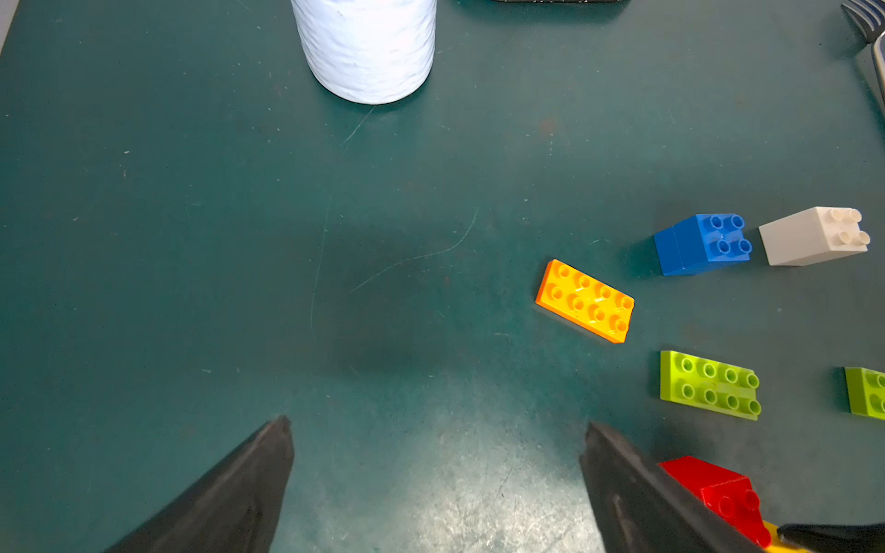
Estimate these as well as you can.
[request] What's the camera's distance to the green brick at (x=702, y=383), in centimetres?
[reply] It's about 20.9 centimeters away.
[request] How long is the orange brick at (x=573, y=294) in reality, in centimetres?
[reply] I'd put the orange brick at (x=573, y=294) at 6.3 centimeters.
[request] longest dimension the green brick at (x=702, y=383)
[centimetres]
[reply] It measures roughly 6.7 centimeters.
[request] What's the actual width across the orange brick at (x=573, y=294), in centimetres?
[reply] I'd estimate 3.3 centimeters.
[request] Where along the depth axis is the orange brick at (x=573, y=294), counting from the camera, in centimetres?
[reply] The camera is 21.5 centimeters from the orange brick at (x=573, y=294).
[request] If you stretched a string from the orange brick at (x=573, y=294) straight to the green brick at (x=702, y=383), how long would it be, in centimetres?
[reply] Estimated: 10.2 centimeters.
